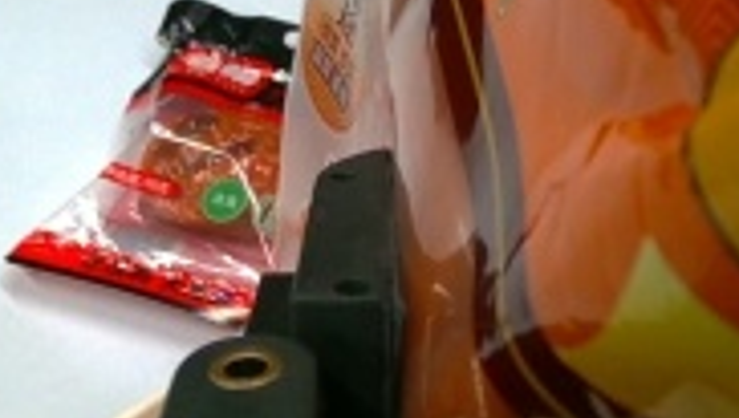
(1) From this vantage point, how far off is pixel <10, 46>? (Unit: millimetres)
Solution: approximately 412 millimetres
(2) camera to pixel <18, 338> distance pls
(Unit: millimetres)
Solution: approximately 303 millimetres
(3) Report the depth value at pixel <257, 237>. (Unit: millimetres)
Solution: approximately 313 millimetres
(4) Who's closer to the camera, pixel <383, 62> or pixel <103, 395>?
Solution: pixel <383, 62>
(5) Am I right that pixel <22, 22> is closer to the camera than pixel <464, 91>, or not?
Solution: no
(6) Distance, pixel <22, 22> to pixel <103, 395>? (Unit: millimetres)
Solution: approximately 219 millimetres
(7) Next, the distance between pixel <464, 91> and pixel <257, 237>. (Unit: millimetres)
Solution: approximately 235 millimetres
